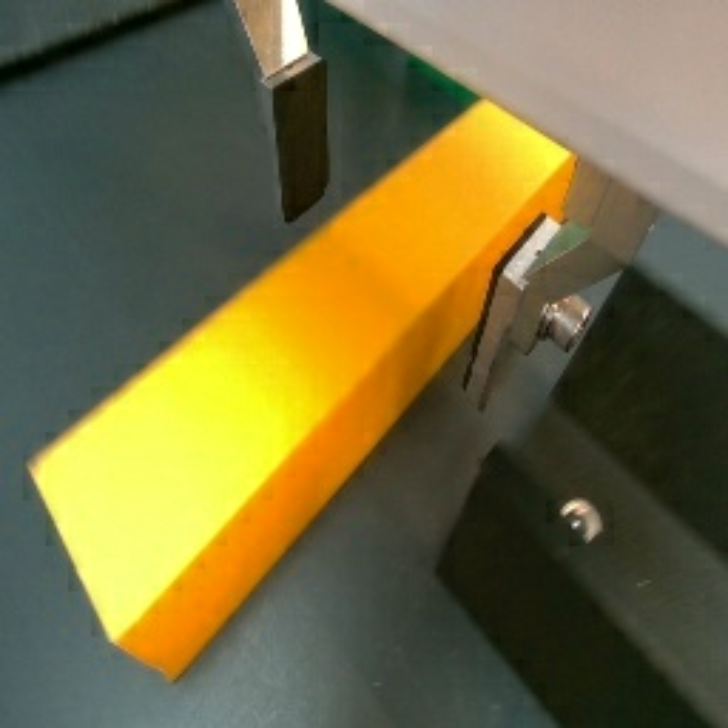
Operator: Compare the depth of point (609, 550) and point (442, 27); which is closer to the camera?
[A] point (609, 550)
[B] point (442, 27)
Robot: B
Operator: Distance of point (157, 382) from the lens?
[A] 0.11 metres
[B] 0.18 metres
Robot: A
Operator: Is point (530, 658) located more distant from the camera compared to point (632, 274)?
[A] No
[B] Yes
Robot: A
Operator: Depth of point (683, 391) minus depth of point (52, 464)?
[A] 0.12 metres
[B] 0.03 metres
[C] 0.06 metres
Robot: B
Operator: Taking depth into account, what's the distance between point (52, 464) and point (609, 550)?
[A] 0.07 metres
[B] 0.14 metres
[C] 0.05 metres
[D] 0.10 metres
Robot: B
